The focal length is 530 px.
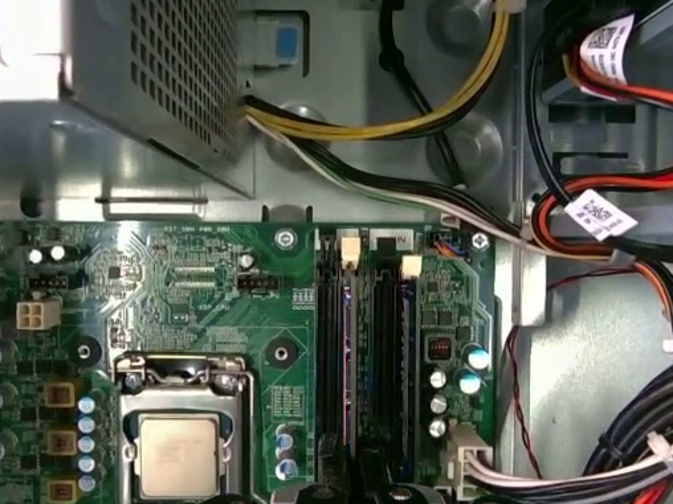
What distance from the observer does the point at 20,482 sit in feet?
0.640

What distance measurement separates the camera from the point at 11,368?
0.194 metres

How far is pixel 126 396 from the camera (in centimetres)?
19.0

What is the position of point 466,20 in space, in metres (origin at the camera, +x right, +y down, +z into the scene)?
(0.051, -0.090, 0.205)

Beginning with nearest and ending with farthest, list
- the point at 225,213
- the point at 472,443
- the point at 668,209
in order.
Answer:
the point at 668,209 < the point at 472,443 < the point at 225,213

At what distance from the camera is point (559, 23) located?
0.156 meters

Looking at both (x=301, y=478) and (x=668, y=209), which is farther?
(x=301, y=478)

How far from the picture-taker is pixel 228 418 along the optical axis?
19.2 cm

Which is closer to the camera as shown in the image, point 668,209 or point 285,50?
point 668,209

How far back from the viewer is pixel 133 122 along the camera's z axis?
75 mm

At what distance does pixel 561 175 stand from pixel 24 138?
18.3cm

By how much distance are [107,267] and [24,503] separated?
3.80 inches

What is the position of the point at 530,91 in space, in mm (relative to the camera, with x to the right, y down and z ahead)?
(52, -43, 143)

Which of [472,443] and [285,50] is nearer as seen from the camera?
[472,443]

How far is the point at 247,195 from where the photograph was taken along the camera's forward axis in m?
0.193

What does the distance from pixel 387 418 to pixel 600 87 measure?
0.411ft

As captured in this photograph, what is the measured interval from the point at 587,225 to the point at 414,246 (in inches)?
2.68

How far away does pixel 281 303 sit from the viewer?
196 mm

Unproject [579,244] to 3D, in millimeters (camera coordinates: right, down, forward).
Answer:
(82, -3, 179)

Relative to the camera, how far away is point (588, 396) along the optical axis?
0.707 ft

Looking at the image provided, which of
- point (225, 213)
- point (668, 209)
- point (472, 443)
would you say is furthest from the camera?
point (225, 213)

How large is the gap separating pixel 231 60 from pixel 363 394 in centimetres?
12.1

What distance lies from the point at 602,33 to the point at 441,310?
4.04 inches
